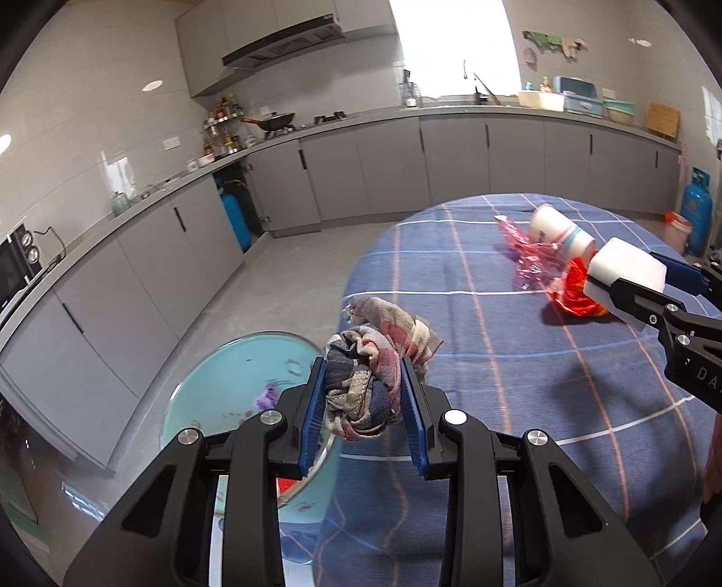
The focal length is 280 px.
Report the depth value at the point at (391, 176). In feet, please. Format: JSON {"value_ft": 5.7}
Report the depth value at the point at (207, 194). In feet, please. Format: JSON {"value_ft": 4.6}
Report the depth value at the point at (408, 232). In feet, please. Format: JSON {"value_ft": 1.4}
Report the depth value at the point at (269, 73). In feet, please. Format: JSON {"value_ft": 5.8}
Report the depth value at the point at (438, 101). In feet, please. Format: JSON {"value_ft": 5.8}
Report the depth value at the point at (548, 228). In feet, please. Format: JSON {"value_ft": 1.0}
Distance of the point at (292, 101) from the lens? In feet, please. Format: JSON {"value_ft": 6.3}
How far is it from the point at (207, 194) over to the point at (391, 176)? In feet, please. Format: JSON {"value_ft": 3.9}
